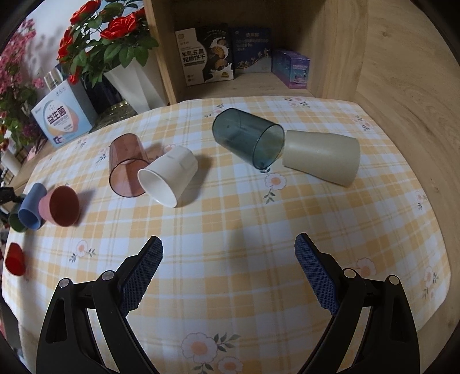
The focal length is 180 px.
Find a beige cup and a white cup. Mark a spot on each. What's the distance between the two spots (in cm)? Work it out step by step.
Beige cup: pixel (321, 156), depth: about 20.1 cm
White cup: pixel (170, 175), depth: about 19.7 cm
Gap across the image: about 18.8 cm
Depth gap = 20.1 - 19.7 = 0.4 cm
Distance = sqrt(gap across the image^2 + depth gap^2) = sqrt(18.8^2 + 0.4^2) = 18.8 cm
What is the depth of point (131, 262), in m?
0.078
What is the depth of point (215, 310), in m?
0.154
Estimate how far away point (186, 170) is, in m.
0.219
